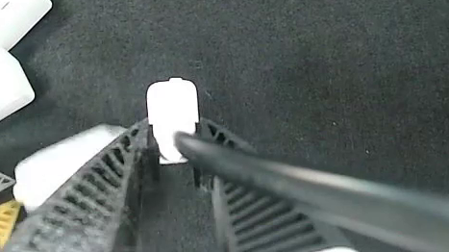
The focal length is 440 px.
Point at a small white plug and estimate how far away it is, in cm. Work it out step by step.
Pixel: (172, 103)
Edge pixels: (148, 123), (199, 118)
Span in the image = √((199 - 148)² + (123 - 118)²) = 51 px
Actual span ≈ 1.6 cm
Depth = focal length · actual span / span in the image = 440 · 1.6 / 51 = 13.8 cm
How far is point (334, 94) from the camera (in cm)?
21.1
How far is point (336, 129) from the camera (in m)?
0.21
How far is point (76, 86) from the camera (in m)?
0.23
